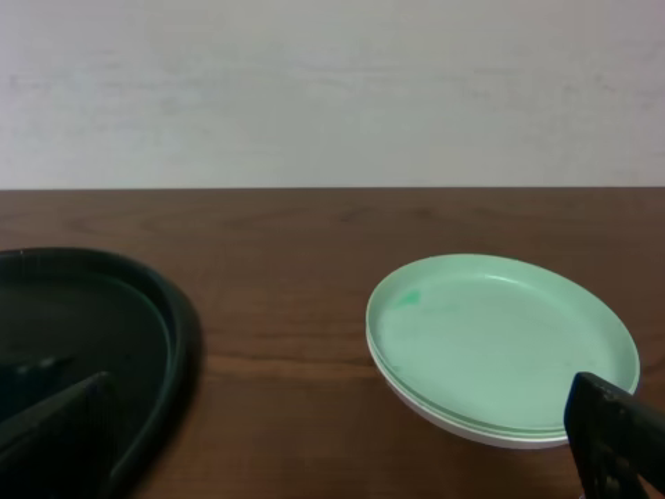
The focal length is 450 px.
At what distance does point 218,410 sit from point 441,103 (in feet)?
1.446

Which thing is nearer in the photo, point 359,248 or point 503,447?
point 503,447

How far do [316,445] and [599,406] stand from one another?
222 millimetres

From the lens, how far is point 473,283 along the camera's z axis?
39.3 cm

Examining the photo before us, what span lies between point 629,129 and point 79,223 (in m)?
0.695

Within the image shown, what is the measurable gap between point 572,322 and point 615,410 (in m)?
0.305

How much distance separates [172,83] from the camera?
1.802 ft

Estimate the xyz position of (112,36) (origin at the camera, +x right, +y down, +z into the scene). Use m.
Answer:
(-0.257, -0.249, 0.523)

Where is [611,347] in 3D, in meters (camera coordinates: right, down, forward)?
(0.198, 0.069, 0.314)

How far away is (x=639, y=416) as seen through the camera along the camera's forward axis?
0.073 m

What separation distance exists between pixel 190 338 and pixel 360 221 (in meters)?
0.250

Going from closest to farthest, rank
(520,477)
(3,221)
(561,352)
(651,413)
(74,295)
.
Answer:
(651,413) → (520,477) → (561,352) → (74,295) → (3,221)

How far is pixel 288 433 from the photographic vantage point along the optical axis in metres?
0.286

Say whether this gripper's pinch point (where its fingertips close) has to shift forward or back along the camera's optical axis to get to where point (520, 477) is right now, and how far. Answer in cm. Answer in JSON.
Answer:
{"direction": "forward", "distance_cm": 16.0}

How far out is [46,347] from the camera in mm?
354

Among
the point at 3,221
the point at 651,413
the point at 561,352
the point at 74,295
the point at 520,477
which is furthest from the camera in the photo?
the point at 3,221

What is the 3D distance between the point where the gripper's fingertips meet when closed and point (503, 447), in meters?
0.204

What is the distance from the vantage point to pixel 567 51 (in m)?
0.523

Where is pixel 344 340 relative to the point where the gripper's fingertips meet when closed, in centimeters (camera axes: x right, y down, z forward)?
(0.9, 3.8, 26.4)

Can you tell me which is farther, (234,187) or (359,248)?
(234,187)

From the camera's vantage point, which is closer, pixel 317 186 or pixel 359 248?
pixel 359 248

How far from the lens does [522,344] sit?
1.098ft

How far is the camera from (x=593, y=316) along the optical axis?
34.0cm

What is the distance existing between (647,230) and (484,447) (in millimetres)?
373

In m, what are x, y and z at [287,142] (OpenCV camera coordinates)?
(-0.058, -0.140, 0.586)

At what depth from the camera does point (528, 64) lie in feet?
1.742

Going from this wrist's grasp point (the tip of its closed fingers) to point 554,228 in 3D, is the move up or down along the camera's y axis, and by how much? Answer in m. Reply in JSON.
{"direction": "up", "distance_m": 0.059}
